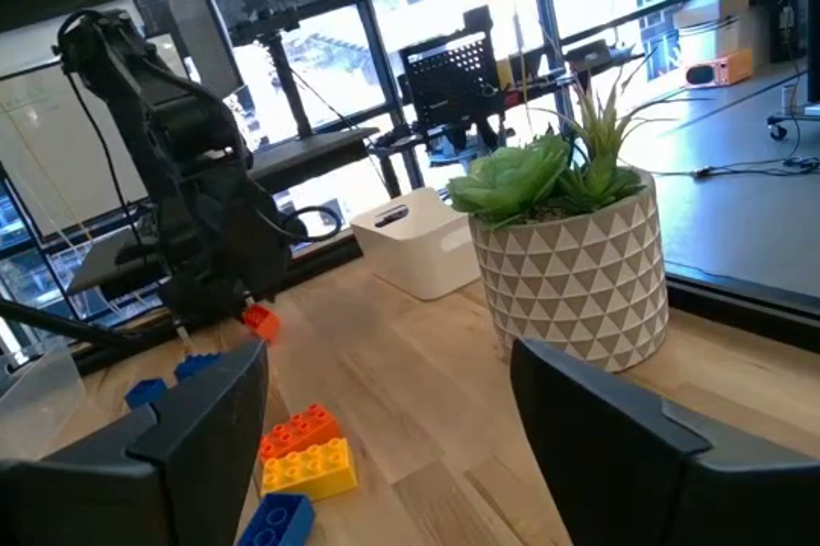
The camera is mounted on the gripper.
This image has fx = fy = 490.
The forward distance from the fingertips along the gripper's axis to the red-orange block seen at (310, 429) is 220 millimetres.
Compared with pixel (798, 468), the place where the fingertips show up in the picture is higher.
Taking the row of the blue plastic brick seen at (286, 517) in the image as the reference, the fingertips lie above it.
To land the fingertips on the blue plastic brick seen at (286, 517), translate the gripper 49 millimetres left, 194 millimetres down and 137 millimetres forward.
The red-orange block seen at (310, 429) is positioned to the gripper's left.
